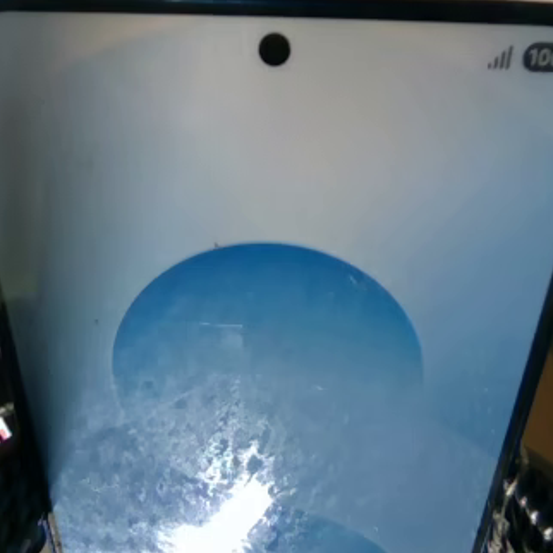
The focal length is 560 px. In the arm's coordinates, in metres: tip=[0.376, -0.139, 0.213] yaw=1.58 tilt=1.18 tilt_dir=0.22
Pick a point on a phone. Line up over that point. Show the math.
Phone: pixel (277, 176)
Going straight down, the gripper lands at: (267, 469)
Offset right in the picture ≈ 0.021 m
Offset up in the picture ≈ 0.027 m
Picture right, in the arm's axes = (cos(yaw), sin(yaw)) = (cos(1.58), sin(1.58)) = (-0.009, 1.000)
Picture up, in the arm's axes = (-sin(yaw), cos(yaw)) = (-1.000, -0.009)
Move = offset right × picture right + offset up × picture up = 0.021 × (-0.009, 1.000) + 0.027 × (-1.000, -0.009) = (-0.027, 0.021) m
New position = tip + move = (0.376, -0.139) + (-0.027, 0.021) = (0.349, -0.118) m
Length of the move = √((-0.027)² + 0.021²) = 0.034 m
Already lined up (within 0.02 m)? 0.034 ≥ 0.02, so no
